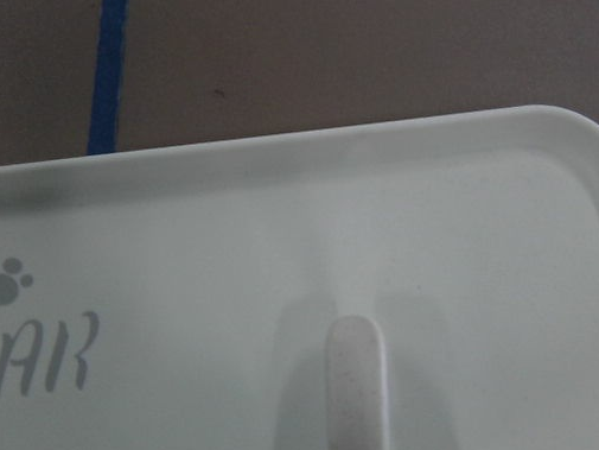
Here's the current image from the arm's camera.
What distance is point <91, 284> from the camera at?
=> 18.4 cm
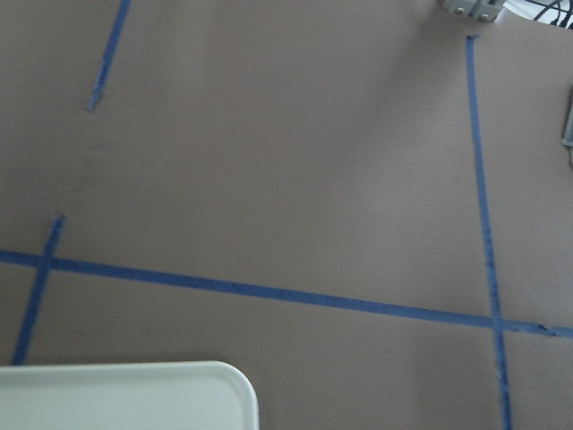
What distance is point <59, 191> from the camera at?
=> 36.6 cm
